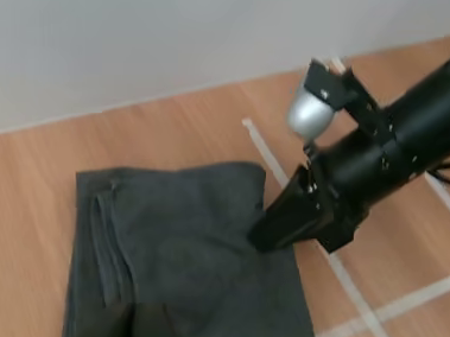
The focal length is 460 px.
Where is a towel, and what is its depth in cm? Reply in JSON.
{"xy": [160, 236], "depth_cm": 41.2}
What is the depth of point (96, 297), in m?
0.382
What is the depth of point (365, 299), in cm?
42.0
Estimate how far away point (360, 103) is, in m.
0.317
